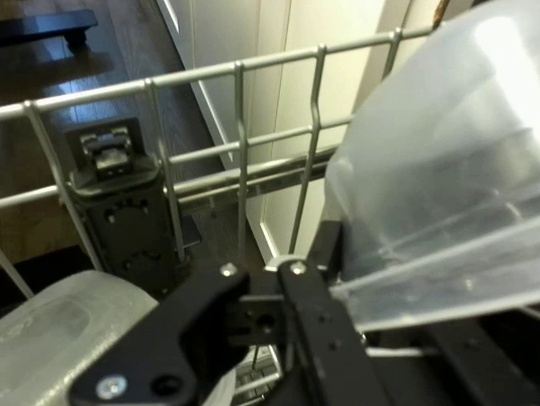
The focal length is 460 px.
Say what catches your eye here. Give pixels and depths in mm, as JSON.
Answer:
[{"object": "frosted container", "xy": [12, 357], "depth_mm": 197}, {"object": "black bracket", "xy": [125, 231], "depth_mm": 250}]

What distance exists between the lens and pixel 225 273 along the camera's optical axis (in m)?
0.122

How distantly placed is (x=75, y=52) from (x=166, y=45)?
25.3 centimetres

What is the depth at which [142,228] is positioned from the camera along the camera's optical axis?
0.253 m

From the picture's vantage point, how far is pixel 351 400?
73 mm

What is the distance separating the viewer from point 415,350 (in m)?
0.101

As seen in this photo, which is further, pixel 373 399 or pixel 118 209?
pixel 118 209

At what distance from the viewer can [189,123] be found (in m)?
1.170

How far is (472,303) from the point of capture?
100 millimetres

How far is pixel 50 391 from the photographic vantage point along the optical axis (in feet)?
0.540

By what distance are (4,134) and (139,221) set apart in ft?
3.382

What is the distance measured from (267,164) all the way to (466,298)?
191mm

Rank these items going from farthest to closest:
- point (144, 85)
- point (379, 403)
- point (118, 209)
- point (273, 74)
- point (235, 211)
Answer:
1. point (235, 211)
2. point (273, 74)
3. point (118, 209)
4. point (144, 85)
5. point (379, 403)

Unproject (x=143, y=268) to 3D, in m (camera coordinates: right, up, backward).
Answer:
(-0.077, -0.040, -0.280)

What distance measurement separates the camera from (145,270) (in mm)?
282

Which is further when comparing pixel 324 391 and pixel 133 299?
pixel 133 299

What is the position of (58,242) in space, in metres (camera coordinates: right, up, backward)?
(-0.431, -0.079, -0.925)

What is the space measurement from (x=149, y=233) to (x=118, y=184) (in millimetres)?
54
